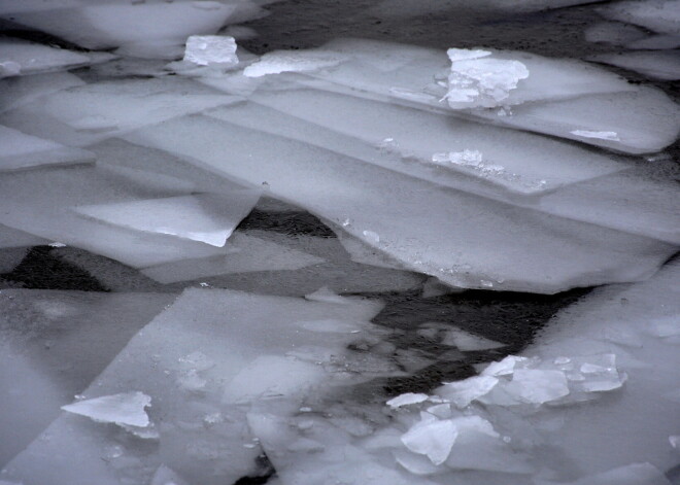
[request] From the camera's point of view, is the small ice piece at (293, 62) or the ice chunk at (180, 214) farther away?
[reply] Farther: the small ice piece
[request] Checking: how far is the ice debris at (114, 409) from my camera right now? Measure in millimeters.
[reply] Around 2549 mm.
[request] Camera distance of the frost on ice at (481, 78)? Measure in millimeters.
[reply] 3822 mm, roughly.
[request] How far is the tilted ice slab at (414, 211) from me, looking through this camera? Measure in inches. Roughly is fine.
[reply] 126 in from the camera.
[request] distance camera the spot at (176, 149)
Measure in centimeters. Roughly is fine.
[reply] Approximately 347 cm.
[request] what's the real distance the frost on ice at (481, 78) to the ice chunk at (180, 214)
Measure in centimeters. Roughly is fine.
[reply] Close to 119 cm.
